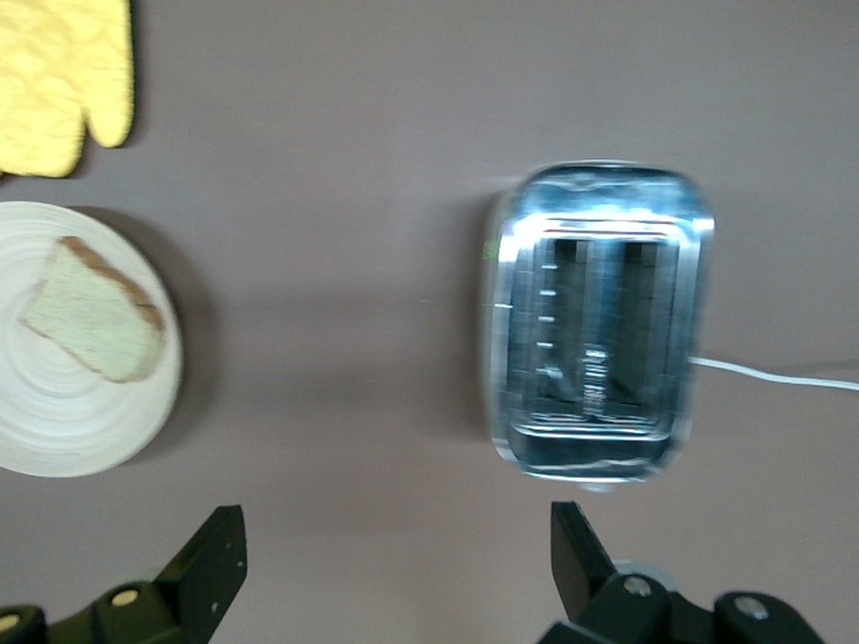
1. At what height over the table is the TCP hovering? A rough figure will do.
413 mm
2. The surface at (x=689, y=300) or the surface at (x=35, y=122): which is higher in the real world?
The surface at (x=689, y=300)
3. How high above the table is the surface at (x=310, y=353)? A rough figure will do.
0 mm
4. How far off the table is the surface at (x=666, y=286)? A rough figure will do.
173 mm
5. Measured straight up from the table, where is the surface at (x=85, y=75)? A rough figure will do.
16 mm
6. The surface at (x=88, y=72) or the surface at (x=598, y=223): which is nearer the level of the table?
The surface at (x=88, y=72)
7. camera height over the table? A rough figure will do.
564 mm
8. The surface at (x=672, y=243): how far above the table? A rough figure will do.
178 mm
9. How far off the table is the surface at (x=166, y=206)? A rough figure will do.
0 mm
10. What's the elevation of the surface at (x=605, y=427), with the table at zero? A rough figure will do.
175 mm
